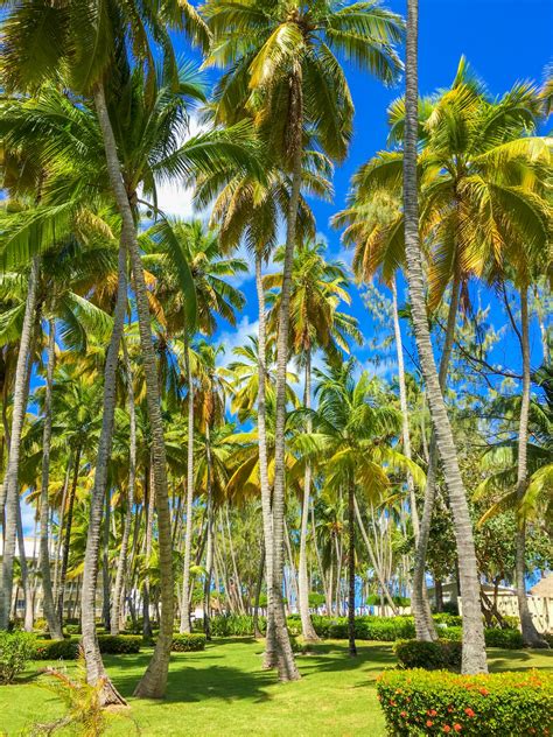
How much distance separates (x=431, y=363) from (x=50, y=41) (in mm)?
8717

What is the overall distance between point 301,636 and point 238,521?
28.0 m

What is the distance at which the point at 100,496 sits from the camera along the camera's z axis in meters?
11.8

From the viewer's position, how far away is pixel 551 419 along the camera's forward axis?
22.6m

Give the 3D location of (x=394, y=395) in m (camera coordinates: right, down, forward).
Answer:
(6.21, 1.44, 32.31)

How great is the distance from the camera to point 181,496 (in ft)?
123

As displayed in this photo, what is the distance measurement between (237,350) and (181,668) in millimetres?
17606

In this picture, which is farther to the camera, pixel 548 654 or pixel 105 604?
pixel 105 604

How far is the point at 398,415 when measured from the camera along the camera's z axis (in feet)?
70.0

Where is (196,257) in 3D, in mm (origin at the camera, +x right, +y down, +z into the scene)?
(-3383, -4717, 26094)

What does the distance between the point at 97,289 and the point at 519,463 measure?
53.6ft

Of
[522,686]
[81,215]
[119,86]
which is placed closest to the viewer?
[522,686]

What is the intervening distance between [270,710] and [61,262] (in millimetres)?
13012

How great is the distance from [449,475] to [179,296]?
19264 mm

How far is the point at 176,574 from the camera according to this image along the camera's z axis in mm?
41625

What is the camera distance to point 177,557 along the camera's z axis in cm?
3519

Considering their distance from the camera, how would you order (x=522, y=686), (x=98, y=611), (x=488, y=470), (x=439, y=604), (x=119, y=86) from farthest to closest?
(x=98, y=611)
(x=439, y=604)
(x=488, y=470)
(x=119, y=86)
(x=522, y=686)

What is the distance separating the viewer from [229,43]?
1575 cm

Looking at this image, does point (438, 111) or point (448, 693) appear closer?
point (448, 693)

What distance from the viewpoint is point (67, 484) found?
30.9 meters

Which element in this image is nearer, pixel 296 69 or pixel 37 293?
pixel 296 69

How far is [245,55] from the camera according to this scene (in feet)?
52.0

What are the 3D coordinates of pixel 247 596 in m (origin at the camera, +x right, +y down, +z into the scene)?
(-2.91, 23.21, 62.72)
